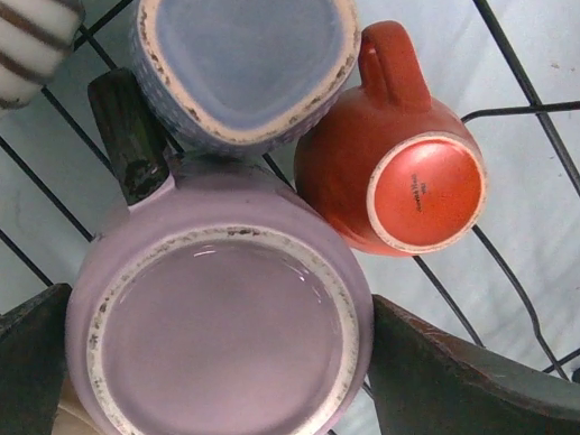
Taking x as the pixel column, increasing rightward, which object would argmax over x return: the mauve cup @ [220, 322] or the orange cup @ [388, 159]?
The orange cup.
If the wrist rolled 180 degrees so the camera is upside down, would the orange cup @ [388, 159] show up to the right or left of the mauve cup @ [220, 322]?
Left.
